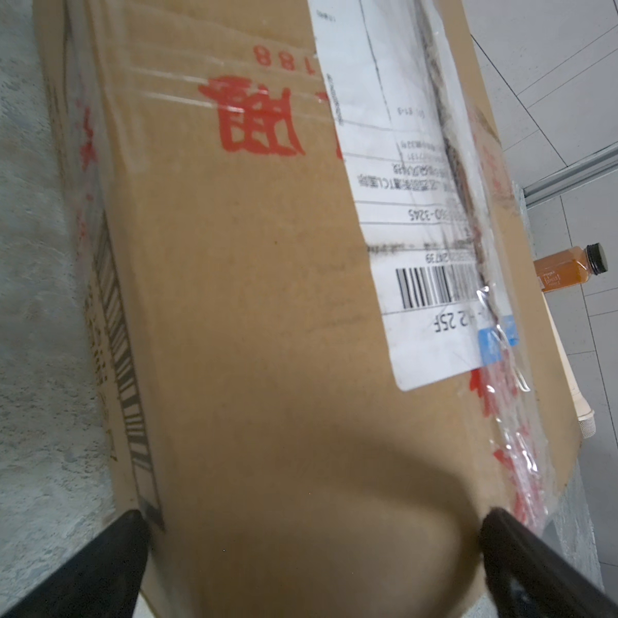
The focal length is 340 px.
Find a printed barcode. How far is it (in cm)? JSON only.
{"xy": [430, 286], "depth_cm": 9.5}
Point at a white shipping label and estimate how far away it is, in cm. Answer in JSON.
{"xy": [368, 41], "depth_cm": 10.3}
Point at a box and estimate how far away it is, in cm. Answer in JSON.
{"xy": [310, 483], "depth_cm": 6.7}
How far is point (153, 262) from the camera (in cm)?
6.2
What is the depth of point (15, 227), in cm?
15.6
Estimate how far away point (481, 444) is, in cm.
9.5
